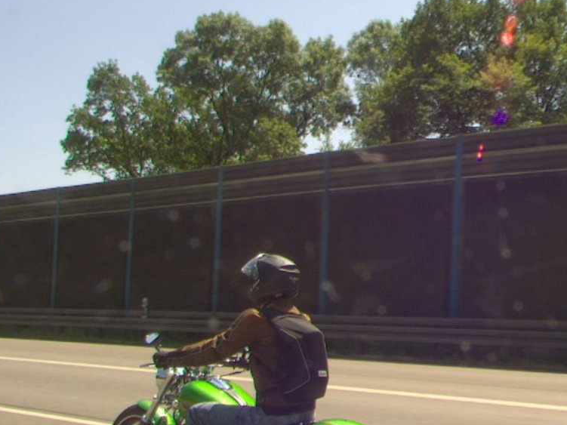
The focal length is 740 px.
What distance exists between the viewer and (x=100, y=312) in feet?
78.5

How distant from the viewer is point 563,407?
8.75 metres

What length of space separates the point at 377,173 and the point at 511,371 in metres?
7.02

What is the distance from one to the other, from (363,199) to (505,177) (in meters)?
3.97

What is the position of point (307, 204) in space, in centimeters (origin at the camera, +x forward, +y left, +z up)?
(2014, -69, 21)

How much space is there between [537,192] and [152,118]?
147ft

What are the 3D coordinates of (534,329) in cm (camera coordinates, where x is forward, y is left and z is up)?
(1498, -529, -237)

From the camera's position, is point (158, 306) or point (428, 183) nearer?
point (428, 183)

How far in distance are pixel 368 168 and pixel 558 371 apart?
778cm

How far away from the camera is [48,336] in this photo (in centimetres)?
2439

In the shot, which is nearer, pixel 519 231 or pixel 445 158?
pixel 519 231

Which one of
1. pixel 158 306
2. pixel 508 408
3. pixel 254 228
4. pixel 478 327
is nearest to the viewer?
pixel 508 408

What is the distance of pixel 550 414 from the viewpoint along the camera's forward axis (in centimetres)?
838

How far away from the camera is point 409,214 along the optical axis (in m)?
17.8

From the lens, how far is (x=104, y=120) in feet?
185

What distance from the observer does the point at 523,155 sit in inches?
627

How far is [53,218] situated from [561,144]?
18846mm

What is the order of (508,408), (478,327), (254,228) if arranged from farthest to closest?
(254,228) > (478,327) > (508,408)

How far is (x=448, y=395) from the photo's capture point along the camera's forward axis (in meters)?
10.1

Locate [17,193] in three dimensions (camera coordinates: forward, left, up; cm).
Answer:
(2997, 941, 57)

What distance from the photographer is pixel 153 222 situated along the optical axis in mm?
24518

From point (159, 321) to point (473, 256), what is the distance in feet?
30.9

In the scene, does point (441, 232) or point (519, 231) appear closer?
point (519, 231)
